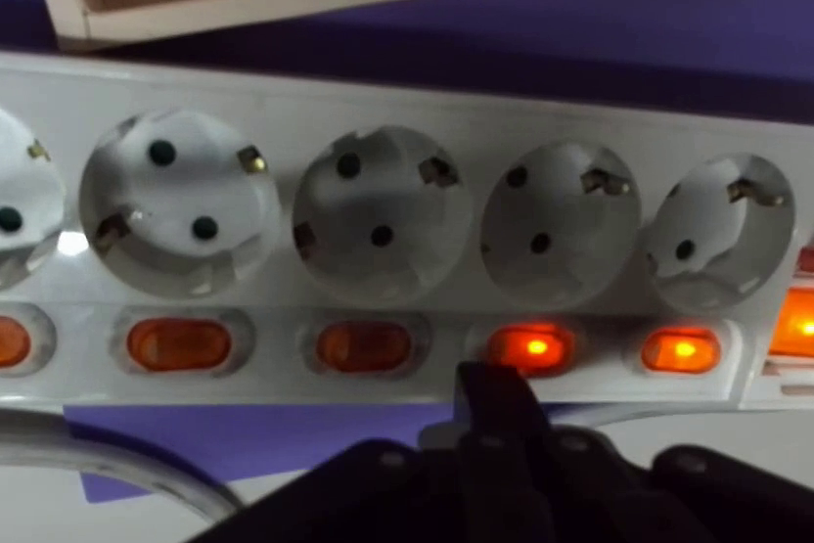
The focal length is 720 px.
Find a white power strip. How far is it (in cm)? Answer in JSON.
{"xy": [83, 198], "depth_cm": 14.3}
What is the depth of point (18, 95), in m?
0.13
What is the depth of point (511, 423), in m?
0.14
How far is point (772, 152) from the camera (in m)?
0.17
